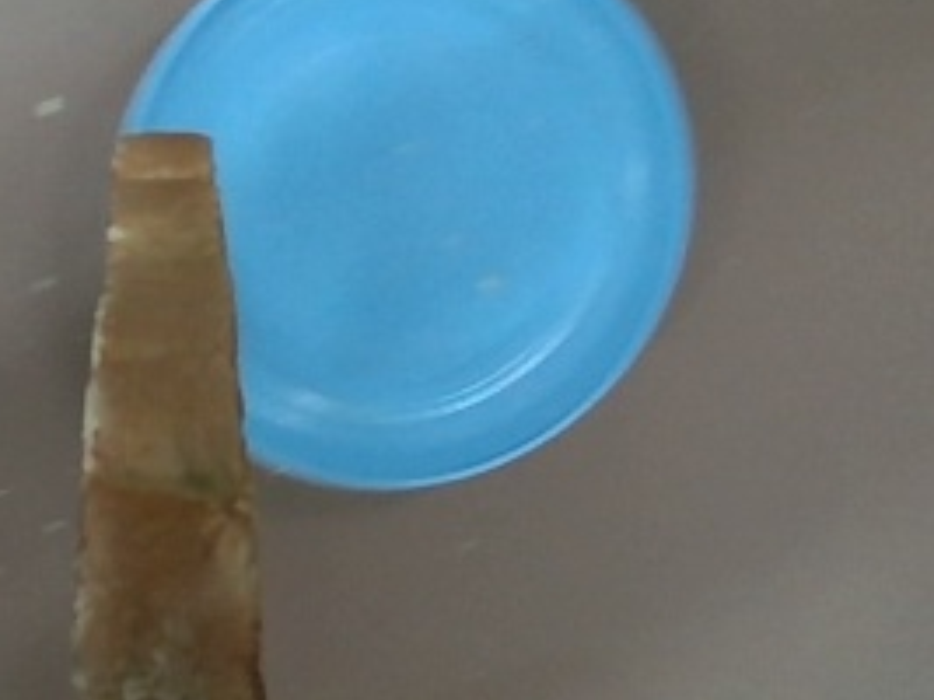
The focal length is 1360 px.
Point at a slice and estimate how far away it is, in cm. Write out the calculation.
Pixel: (173, 523)
Endpoints: (76, 634), (262, 627)
Size in pixels = sqrt((262 - 76)^2 + (634 - 627)^2) = 186 px
Physical size: about 1.8 cm
Distance from the camera = focal length * physical size / size in pixels = 1360 * 1.8 / 186 = 13.2 cm
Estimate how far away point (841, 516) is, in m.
0.546
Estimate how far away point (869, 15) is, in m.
0.488
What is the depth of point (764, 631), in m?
0.557
